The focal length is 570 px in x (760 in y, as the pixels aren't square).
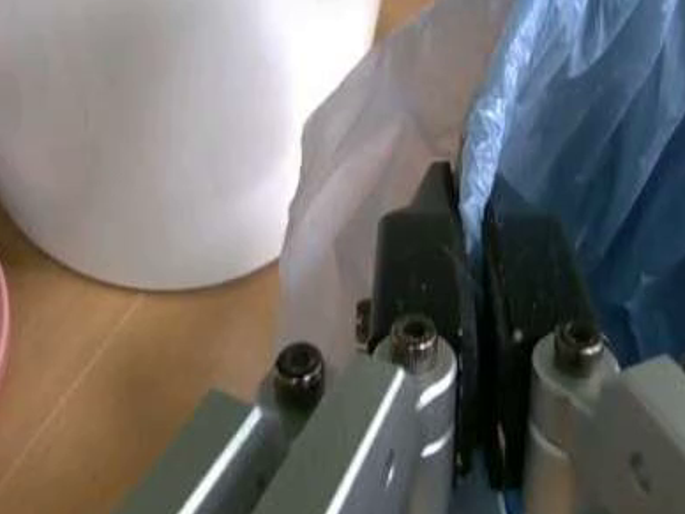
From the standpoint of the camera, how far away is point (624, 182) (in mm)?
191

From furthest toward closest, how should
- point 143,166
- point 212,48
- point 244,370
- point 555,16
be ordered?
point 244,370
point 143,166
point 212,48
point 555,16

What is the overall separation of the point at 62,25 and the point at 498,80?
12.01 inches

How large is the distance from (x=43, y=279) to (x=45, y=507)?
0.470 feet

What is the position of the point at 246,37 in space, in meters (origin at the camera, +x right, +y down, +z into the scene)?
(-0.059, -0.103, 0.361)

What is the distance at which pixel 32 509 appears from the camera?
43.4 cm

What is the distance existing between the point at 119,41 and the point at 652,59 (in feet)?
0.975

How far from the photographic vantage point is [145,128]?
0.393 meters

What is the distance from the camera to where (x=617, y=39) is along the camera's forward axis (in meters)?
0.155

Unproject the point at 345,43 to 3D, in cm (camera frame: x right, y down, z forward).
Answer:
(0.3, -12.0, 42.4)

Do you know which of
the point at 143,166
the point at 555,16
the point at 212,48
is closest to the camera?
the point at 555,16

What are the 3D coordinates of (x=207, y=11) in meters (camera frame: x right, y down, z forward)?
(-0.078, -0.108, 0.340)

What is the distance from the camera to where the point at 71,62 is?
0.363 meters

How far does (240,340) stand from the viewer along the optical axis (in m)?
0.505

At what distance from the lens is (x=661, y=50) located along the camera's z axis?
0.160 m

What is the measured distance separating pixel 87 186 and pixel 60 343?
0.362 feet

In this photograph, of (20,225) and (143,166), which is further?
(20,225)

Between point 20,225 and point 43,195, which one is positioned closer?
point 43,195

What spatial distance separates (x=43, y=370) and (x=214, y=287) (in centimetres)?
13.4

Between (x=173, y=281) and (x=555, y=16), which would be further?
(x=173, y=281)

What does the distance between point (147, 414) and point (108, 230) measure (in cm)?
11.0

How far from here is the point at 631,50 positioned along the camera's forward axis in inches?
6.25

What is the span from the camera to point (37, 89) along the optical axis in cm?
38.5
